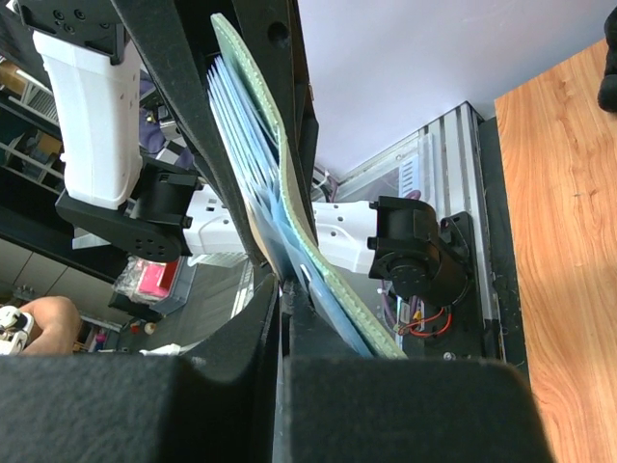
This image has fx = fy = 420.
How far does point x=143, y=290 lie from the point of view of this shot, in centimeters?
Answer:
about 331.2 centimeters
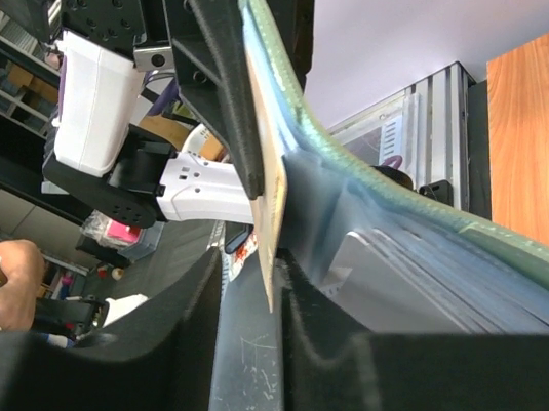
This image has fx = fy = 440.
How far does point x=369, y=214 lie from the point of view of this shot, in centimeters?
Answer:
about 10.1 centimeters
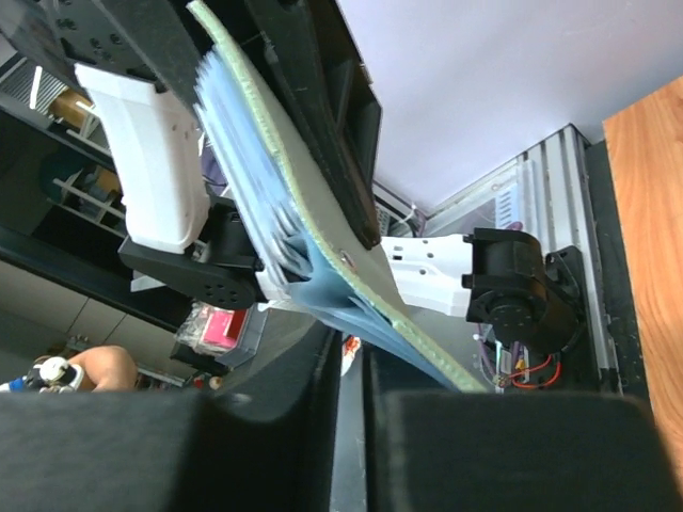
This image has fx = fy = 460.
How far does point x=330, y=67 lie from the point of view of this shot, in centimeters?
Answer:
about 17.2 centimeters
